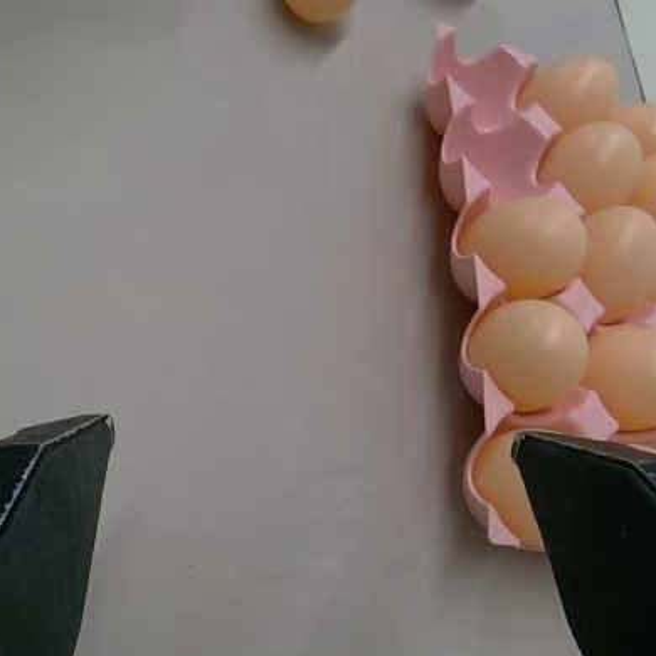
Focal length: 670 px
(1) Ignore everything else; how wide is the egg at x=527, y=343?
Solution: about 3.9cm
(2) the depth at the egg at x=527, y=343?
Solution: about 22.8cm
